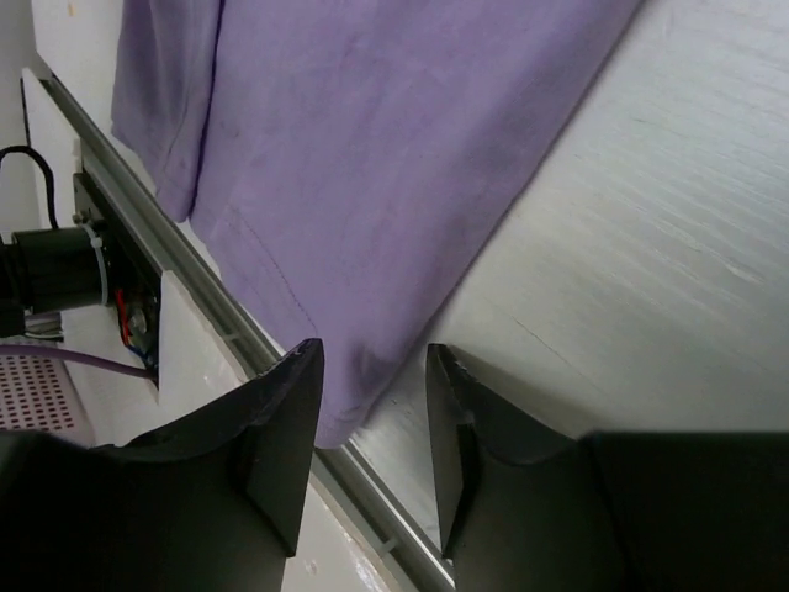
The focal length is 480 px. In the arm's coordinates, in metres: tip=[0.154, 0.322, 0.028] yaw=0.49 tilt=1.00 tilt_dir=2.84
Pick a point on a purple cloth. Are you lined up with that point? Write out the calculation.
Purple cloth: pixel (374, 135)
Where the gripper would land, going straight down: (410, 346)
Error right in the picture ≈ -0.019 m
Error up in the picture ≈ 0.068 m
Picture right, in the arm's axes = (cos(yaw), sin(yaw)) = (cos(0.49), sin(0.49)) = (0.882, 0.471)
Picture up, in the arm's axes = (-sin(yaw), cos(yaw)) = (-0.471, 0.882)
Move = error right * picture right + error up * picture up = -0.019 * (0.882, 0.471) + 0.068 * (-0.471, 0.882) = (-0.049, 0.051) m
Target = tip + move = (0.154, 0.322) + (-0.049, 0.051) = (0.105, 0.373) m
Length of the move = sqrt((-0.049)^2 + 0.051^2) = 0.071 m
Lined up (within 0.02 m)? 0.071 >= 0.02, so no
